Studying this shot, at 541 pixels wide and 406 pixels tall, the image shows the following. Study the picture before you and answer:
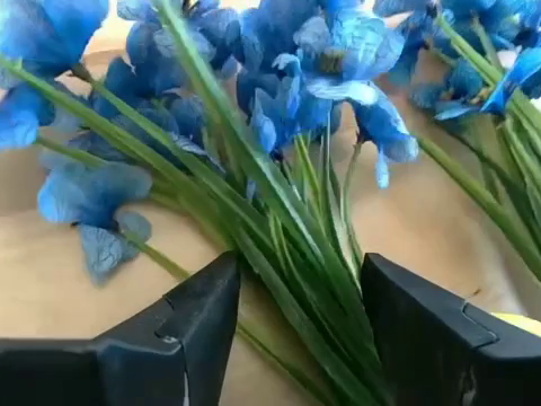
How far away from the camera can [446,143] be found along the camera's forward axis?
14.6cm

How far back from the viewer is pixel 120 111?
4.05 inches

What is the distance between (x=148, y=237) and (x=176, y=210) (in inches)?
0.45

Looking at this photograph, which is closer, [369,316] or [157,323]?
[157,323]

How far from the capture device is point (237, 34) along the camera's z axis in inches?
4.21

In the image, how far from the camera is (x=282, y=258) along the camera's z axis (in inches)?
3.92

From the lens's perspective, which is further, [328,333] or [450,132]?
[450,132]

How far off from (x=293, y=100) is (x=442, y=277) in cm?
7.6

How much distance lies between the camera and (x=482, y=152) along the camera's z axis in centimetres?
14.3

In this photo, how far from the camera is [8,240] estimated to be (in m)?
0.092

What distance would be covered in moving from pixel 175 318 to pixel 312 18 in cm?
8.5

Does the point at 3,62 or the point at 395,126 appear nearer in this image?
the point at 3,62

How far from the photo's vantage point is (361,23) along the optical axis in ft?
0.339

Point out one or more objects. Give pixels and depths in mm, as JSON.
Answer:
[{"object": "bundled green stems", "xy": [309, 248], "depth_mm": 99}]

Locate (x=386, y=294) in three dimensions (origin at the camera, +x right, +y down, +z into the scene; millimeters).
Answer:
(26, 21, 84)

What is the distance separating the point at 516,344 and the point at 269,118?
73 mm

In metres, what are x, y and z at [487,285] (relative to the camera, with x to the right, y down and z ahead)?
(0.073, 0.028, 0.125)

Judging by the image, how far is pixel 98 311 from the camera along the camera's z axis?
0.093m
